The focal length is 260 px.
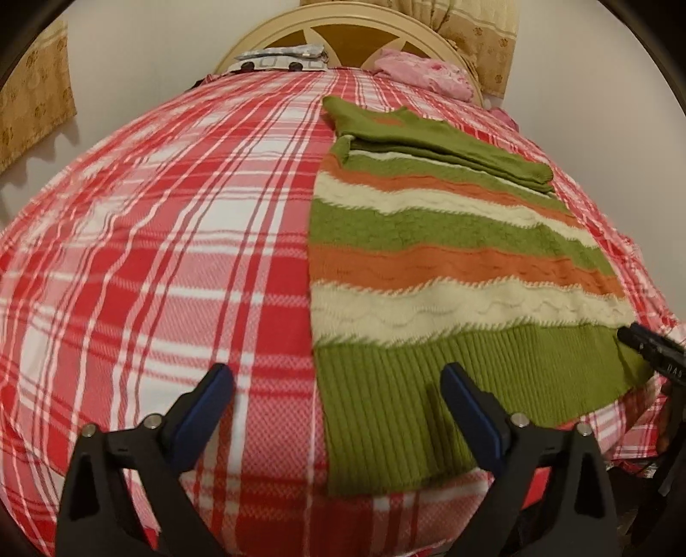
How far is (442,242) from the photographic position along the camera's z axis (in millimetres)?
186

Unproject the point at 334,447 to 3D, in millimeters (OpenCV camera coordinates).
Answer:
(-1, 70, 104)

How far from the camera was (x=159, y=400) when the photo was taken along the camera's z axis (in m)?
0.11

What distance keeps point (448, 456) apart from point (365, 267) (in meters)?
0.12

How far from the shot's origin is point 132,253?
0.526ft

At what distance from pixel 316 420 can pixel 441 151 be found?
34.2 cm

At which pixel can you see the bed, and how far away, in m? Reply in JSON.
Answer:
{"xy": [128, 266], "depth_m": 0.153}

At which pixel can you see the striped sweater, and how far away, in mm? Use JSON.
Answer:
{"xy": [428, 266], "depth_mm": 168}

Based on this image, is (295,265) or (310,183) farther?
(310,183)

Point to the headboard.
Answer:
(343, 21)

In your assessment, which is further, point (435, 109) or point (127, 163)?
point (435, 109)

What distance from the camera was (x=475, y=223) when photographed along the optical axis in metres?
0.20

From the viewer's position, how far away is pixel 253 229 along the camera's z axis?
186 mm

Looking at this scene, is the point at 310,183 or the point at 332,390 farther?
the point at 310,183

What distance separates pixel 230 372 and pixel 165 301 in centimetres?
7.5

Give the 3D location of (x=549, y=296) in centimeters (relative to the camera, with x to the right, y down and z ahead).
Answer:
(17.4, 0.2, 16.2)

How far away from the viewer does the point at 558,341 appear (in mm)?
142

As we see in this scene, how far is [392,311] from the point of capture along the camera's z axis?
150mm

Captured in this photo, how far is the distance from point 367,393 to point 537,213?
0.29 m

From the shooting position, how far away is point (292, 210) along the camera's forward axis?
204 mm
